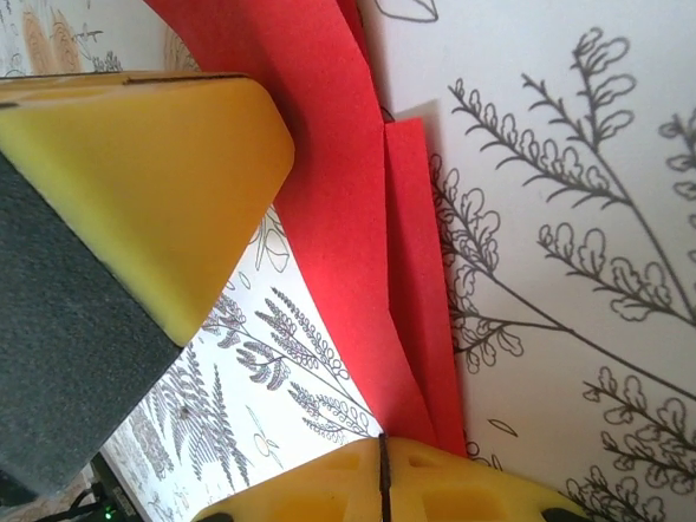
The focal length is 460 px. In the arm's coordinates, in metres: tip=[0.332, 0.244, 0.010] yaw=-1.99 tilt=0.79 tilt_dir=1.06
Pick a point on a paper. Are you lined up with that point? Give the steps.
Paper: pixel (331, 177)
Going straight down, the gripper lands at: (395, 453)
Gap right in the image: about -0.011 m
Gap up in the image: about 0.055 m
Image right, in the arm's axes = (cos(yaw), sin(yaw)) = (cos(-1.99), sin(-1.99)) = (-0.407, -0.913)
Image up, in the arm's axes = (-sin(yaw), cos(yaw)) = (0.913, -0.407)
Move = gap right * image right + gap up * image up = -0.011 * (-0.407, -0.913) + 0.055 * (0.913, -0.407) = (0.055, -0.012) m
Goal = tip + move = (0.332, 0.244) + (0.055, -0.012) = (0.387, 0.232) m
Distance to move = sqrt(0.055^2 + (-0.012)^2) = 0.056 m
Lined up (within 0.02 m)? 0.056 >= 0.02, so no
